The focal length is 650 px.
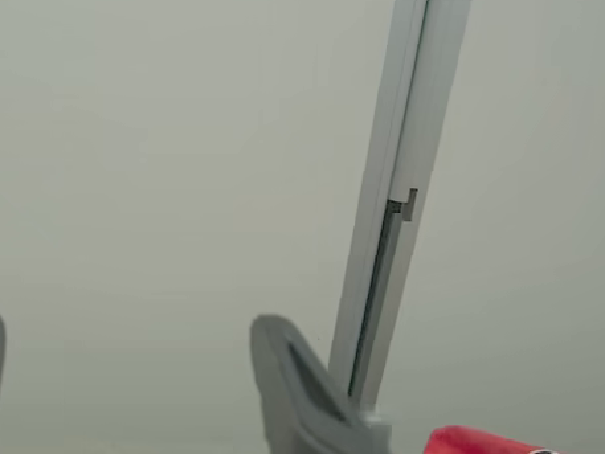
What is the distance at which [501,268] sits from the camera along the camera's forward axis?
29.51 inches

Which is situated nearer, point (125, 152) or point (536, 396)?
point (125, 152)

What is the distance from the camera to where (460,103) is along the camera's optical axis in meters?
0.693

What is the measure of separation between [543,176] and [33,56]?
519 millimetres

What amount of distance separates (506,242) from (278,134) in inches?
10.64

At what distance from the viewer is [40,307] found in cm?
63.6

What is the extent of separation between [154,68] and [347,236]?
10.20 inches

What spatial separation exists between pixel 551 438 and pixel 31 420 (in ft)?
1.984

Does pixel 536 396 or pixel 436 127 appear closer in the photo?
pixel 436 127

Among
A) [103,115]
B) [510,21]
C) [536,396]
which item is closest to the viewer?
[103,115]

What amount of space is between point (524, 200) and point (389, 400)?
25.6cm

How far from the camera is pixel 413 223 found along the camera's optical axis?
71.6 centimetres

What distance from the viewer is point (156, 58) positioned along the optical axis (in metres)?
0.610

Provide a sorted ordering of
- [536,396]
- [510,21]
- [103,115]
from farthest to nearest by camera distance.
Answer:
[536,396] > [510,21] > [103,115]

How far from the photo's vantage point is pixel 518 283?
0.759 metres

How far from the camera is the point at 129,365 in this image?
675 mm

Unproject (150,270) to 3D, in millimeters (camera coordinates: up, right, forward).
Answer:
(-45, -153, 656)

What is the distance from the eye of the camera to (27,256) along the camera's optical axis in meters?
0.621

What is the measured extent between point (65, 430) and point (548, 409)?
55.6 cm

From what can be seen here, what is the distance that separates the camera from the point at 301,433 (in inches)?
3.13

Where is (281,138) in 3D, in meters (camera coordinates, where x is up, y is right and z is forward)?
(0.085, -0.020, 0.658)

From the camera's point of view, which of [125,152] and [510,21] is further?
[510,21]

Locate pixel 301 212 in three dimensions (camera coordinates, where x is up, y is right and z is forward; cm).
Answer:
(1.3, -0.1, 68.1)
